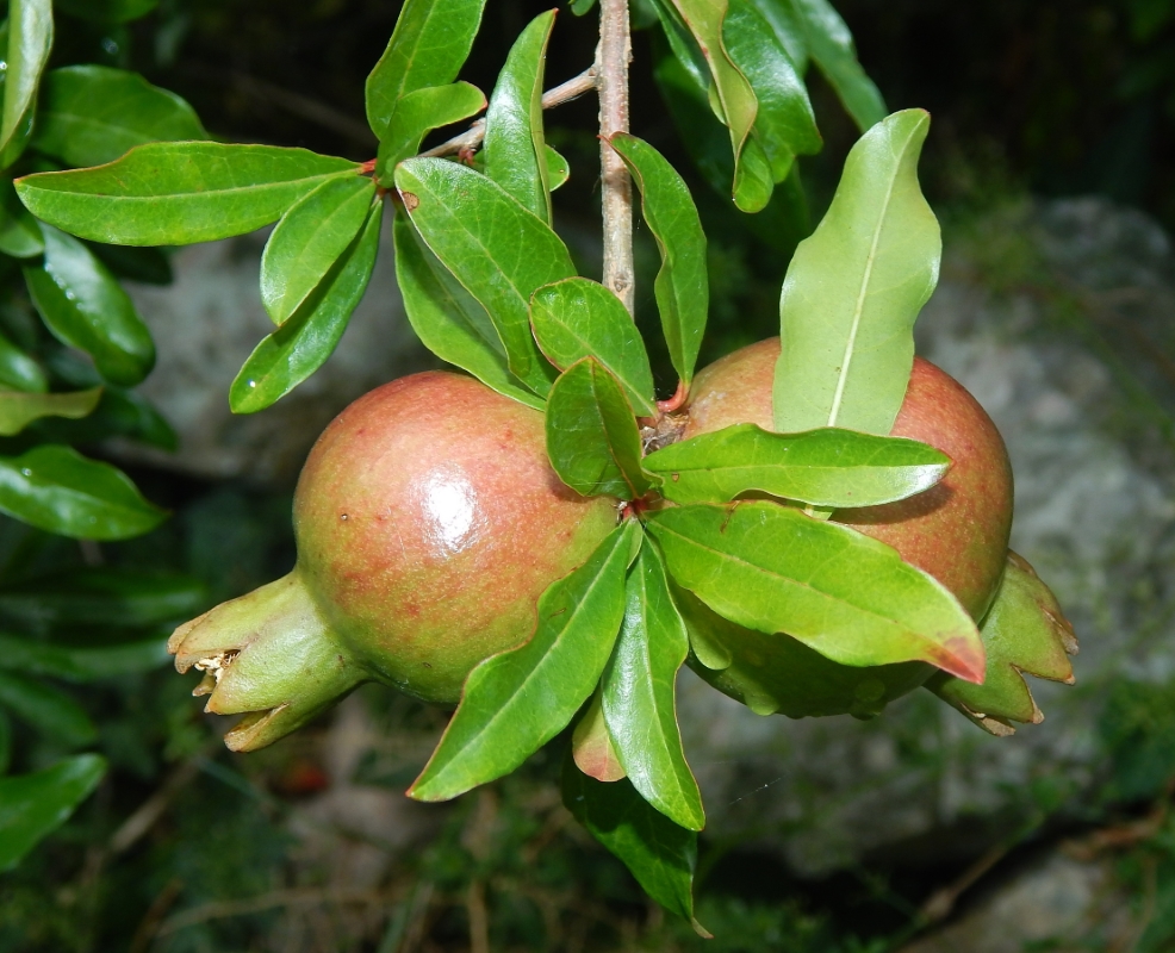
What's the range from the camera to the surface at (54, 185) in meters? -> 0.341
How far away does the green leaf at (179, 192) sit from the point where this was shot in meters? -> 0.355
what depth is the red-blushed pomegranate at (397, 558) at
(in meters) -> 0.329
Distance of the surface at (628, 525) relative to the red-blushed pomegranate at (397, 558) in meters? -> 0.046
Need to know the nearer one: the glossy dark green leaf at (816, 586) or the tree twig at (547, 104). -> glossy dark green leaf
